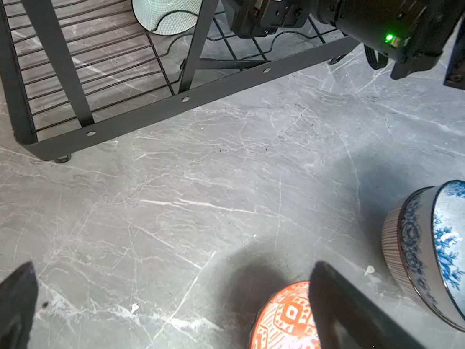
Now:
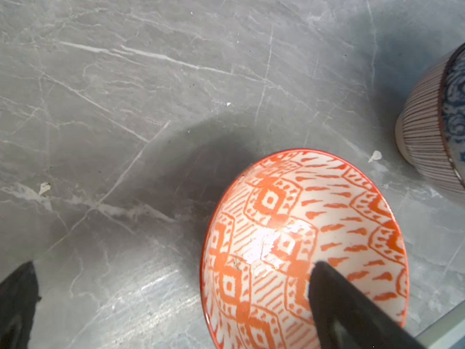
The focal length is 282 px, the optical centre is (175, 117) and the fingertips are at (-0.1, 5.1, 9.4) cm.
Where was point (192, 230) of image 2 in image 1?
[237, 337]
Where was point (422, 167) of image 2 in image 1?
[400, 284]
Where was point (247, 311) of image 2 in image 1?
out of view
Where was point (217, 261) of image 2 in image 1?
out of view
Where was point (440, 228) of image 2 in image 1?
[432, 330]
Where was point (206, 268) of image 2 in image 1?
out of view
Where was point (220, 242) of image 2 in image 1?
[259, 348]
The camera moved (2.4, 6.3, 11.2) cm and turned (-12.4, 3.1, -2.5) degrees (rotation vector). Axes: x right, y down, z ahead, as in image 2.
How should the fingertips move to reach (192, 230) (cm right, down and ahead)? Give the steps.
Same point in image 1: (237, 337)
Lens distortion: small, but non-square pixels can throw off triangulation
Estimated depth ≈ 19.3 cm
Right of the camera ≈ 1.1 cm
Down from the camera ≈ 7.2 cm
Offset = (right, down, depth) − fingertips = (1.1, 7.2, 19.3) − (-0.1, 5.1, 9.4) = (1.2, 2.1, 9.9) cm
Would the fingertips close on that exact spot? no
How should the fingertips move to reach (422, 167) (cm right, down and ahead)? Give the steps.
Same point in image 1: (400, 284)
Lens distortion: small
Corrected for the turn = (400, 284) rotated by (12.4, -3.1, 2.5) degrees = (351, 213)
Parallax in x = 351 − 422 = -71 px
Pixels from centre = 351 − 175 = 176 px
Depth = (focal length × move right − pixels from centre × move ahead) / parallax = (282 × 2.4 − 176 × 11.2) / (-71) = (676.8 − 1971.2) / (-71) = -1294.4 / (-71) = 18.2 cm
Right of the camera ≈ 16.0 cm
Down from the camera ≈ 3.0 cm
Offset = (right, down, depth) − fingertips = (16.0, 3.0, 18.2) − (-0.1, 5.1, 9.4) = (16.1, -2.1, 8.8) cm
Would the fingertips close on that exact spot? no
